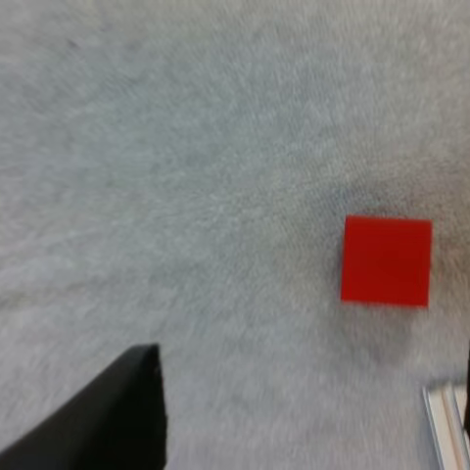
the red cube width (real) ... 1.6 inches
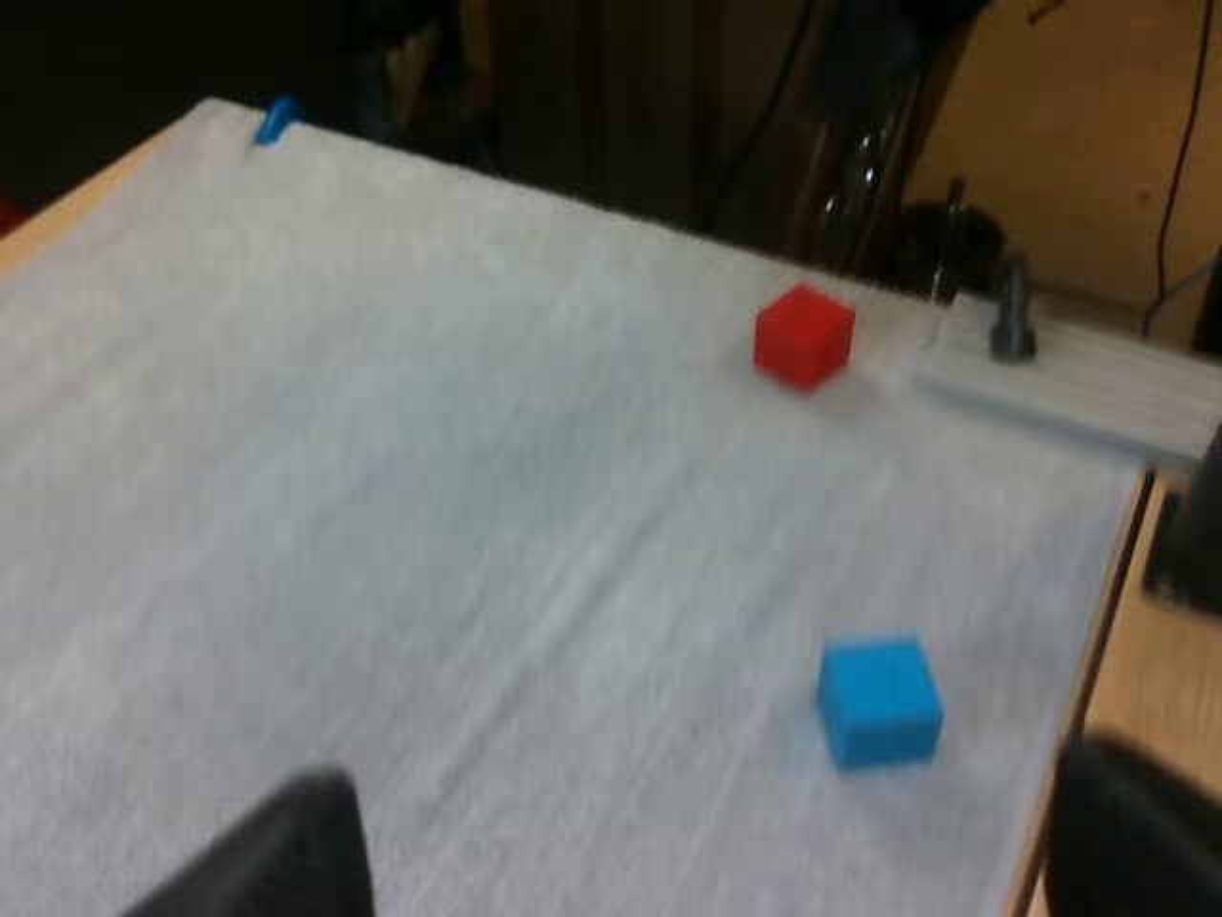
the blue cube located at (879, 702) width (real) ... 1.9 inches
